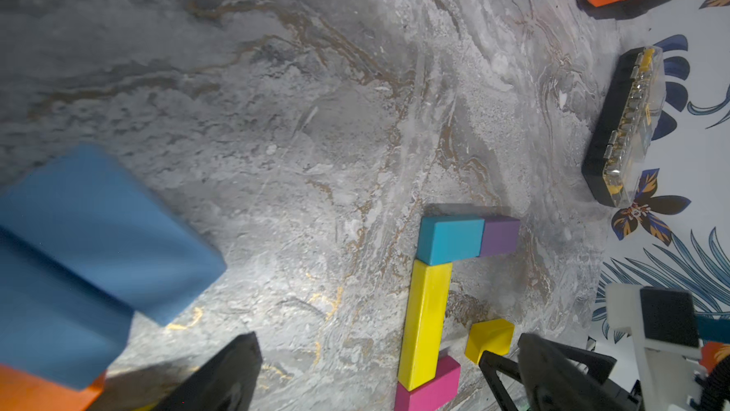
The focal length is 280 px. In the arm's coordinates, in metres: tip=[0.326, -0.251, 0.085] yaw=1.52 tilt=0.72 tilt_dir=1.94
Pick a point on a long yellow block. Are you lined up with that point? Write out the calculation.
Long yellow block: pixel (429, 293)
Spot straight below the gripper: (305, 272)
Gap right in the image ≈ 0.082 m
Gap up in the image ≈ -0.034 m
Image right, in the arm's axes = (cos(yaw), sin(yaw)) = (cos(1.52), sin(1.52)) = (0.051, 0.999)
Image up, in the arm's axes = (-sin(yaw), cos(yaw)) = (-0.999, 0.051)
Move = gap right × image right + gap up × image up = 0.082 × (0.051, 0.999) + (-0.034) × (-0.999, 0.051) = (0.038, 0.080) m
New position = tip + move = (0.326, -0.251) + (0.038, 0.080) = (0.364, -0.171) m
Distance to move = √(0.038² + 0.080²) = 0.089 m
Lined up (within 0.02 m)? 0.089 ≥ 0.02, so no
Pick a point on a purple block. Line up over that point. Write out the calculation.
Purple block: pixel (500, 232)
Spot straight below the gripper: (305, 272)
Gap right in the image ≈ 0.169 m
Gap up in the image ≈ -0.009 m (as if seen from straight overhead; perspective puts the point's pixel above the landing spot)
Image right, in the arm's axes = (cos(yaw), sin(yaw)) = (cos(1.52), sin(1.52)) = (0.051, 0.999)
Image up, in the arm's axes = (-sin(yaw), cos(yaw)) = (-0.999, 0.051)
Move = gap right × image right + gap up × image up = 0.169 × (0.051, 0.999) + (-0.009) × (-0.999, 0.051) = (0.018, 0.168) m
New position = tip + move = (0.326, -0.251) + (0.018, 0.168) = (0.344, -0.083) m
Distance to move = √(0.018² + 0.168²) = 0.169 m
Lined up before the move (within 0.02 m)? 0.169 ≥ 0.02, so no
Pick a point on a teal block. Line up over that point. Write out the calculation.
Teal block: pixel (450, 236)
Spot straight below the gripper: (305, 272)
Gap right in the image ≈ 0.102 m
Gap up in the image ≈ 0.002 m
Image right, in the arm's axes = (cos(yaw), sin(yaw)) = (cos(1.52), sin(1.52)) = (0.051, 0.999)
Image up, in the arm's axes = (-sin(yaw), cos(yaw)) = (-0.999, 0.051)
Move = gap right × image right + gap up × image up = 0.102 × (0.051, 0.999) + 0.002 × (-0.999, 0.051) = (0.003, 0.102) m
New position = tip + move = (0.326, -0.251) + (0.003, 0.102) = (0.329, -0.149) m
Distance to move = √(0.003² + 0.102²) = 0.102 m
Lined up before the move (within 0.02 m)? 0.102 ≥ 0.02, so no
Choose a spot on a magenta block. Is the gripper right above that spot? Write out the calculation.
Magenta block: pixel (418, 402)
Spot straight below the gripper: (305, 272)
Gap right in the image ≈ 0.074 m
Gap up in the image ≈ -0.116 m
Image right, in the arm's axes = (cos(yaw), sin(yaw)) = (cos(1.52), sin(1.52)) = (0.051, 0.999)
Image up, in the arm's axes = (-sin(yaw), cos(yaw)) = (-0.999, 0.051)
Move = gap right × image right + gap up × image up = 0.074 × (0.051, 0.999) + (-0.116) × (-0.999, 0.051) = (0.120, 0.068) m
New position = tip + move = (0.326, -0.251) + (0.120, 0.068) = (0.446, -0.183) m
Distance to move = √(0.120² + 0.068²) = 0.138 m
Lined up (within 0.02 m)? 0.138 ≥ 0.02, so no
